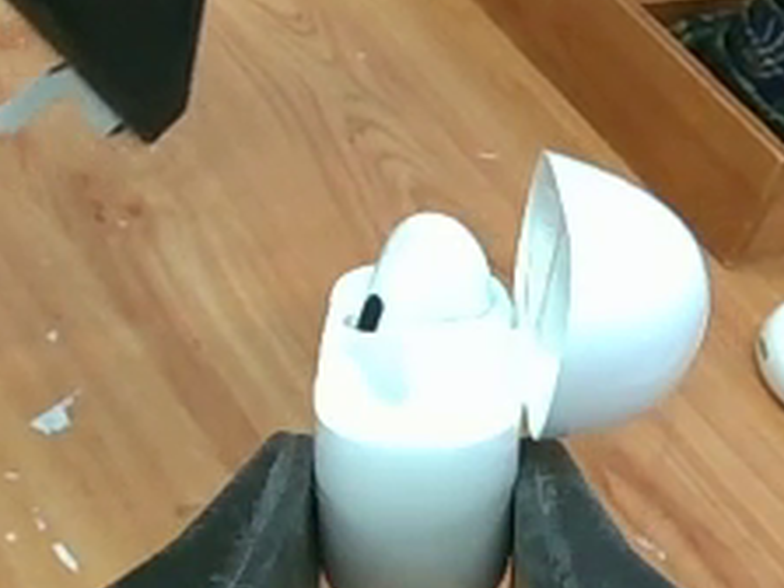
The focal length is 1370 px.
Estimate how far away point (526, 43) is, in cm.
53.1
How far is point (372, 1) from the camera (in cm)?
53.0
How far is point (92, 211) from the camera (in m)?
0.40
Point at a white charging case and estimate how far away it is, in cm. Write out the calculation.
Pixel: (428, 407)
Opposite edges: (322, 542), (635, 187)
Size in the image = √((635 - 322)² + (542 - 187)²) = 473 px
True size ≈ 4.8 cm
Depth = focal length × true size / size in the image = 1370 × 4.8 / 473 = 13.9 cm
